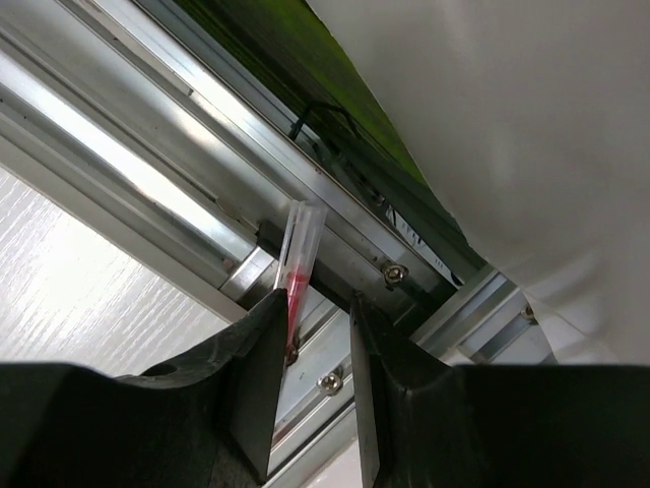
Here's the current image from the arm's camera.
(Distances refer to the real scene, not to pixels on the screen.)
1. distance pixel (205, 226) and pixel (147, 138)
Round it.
~0.05m.
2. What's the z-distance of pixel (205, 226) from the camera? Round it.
~0.16m.
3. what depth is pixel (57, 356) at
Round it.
~0.15m.
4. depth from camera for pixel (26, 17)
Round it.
~0.15m.
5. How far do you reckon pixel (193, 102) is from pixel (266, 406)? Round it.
~0.13m.
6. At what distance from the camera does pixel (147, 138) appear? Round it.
~0.17m.
